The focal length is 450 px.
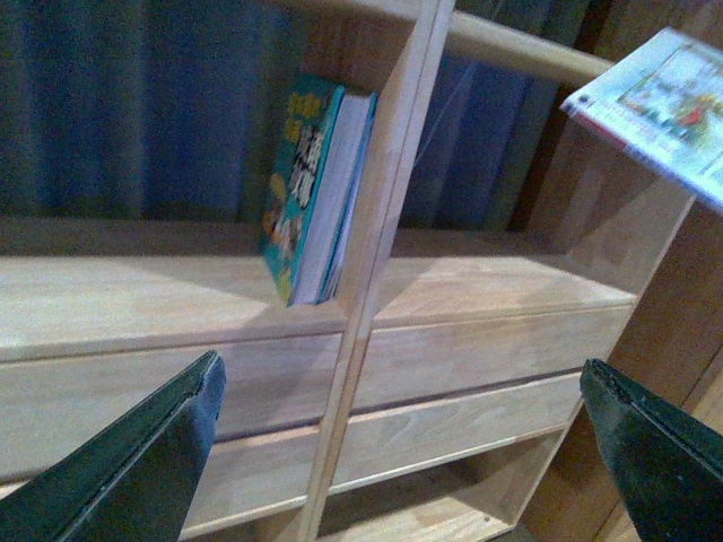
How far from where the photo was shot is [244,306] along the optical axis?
0.511 meters

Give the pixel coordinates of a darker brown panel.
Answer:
(678, 340)

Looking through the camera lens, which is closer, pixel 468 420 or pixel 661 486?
pixel 661 486

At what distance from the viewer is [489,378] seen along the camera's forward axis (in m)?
0.720

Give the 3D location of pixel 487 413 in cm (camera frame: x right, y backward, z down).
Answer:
(21.8, -77.4, 23.6)

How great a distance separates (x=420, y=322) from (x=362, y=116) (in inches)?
10.54

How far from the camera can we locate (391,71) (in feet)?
1.416

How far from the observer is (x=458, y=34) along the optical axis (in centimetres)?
43.0

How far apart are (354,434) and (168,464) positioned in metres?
0.591

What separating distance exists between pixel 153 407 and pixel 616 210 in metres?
0.933

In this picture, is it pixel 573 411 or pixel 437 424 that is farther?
pixel 573 411

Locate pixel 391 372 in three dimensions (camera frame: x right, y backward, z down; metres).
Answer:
(0.041, -0.608, 0.128)

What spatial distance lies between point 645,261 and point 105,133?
3.024 feet

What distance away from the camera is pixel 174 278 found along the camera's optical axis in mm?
535

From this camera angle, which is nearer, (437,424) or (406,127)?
(406,127)

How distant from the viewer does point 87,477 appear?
2.51 inches

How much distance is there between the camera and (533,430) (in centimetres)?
88.4

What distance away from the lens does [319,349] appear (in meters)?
0.529
